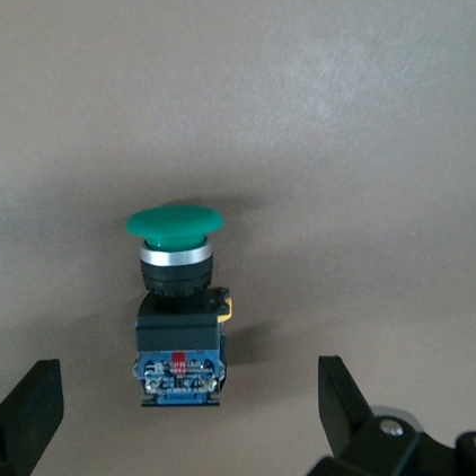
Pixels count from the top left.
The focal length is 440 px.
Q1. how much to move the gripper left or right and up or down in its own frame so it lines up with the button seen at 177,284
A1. The gripper should go 0.2 inches left and 1.0 inches up.

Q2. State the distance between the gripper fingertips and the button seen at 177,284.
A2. 1.3 inches, roughly.

